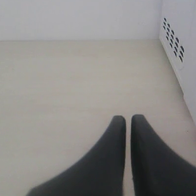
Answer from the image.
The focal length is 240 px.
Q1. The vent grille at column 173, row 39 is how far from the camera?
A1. Looks like 49.3cm.

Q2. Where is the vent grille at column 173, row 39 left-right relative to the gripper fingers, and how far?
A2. About 9.0cm right.

